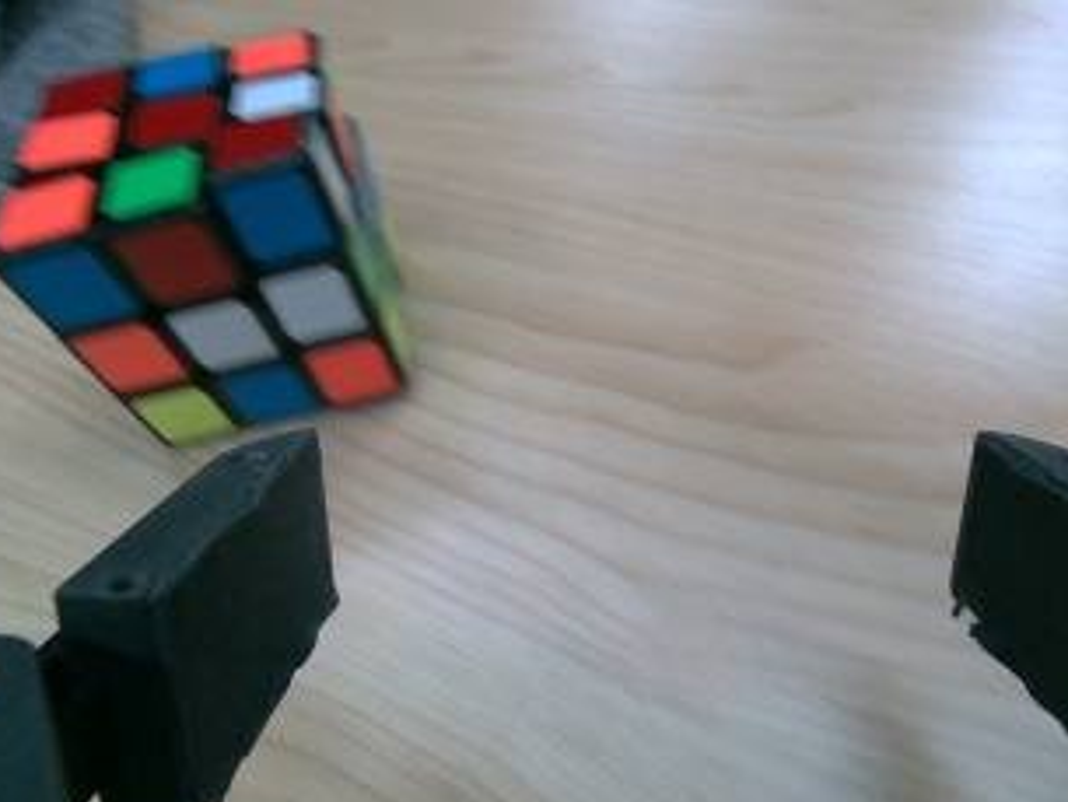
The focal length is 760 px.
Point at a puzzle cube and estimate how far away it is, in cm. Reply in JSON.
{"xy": [197, 239], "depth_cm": 12.9}
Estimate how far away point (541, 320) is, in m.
0.180
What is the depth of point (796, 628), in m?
0.127
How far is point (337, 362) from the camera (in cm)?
15.8
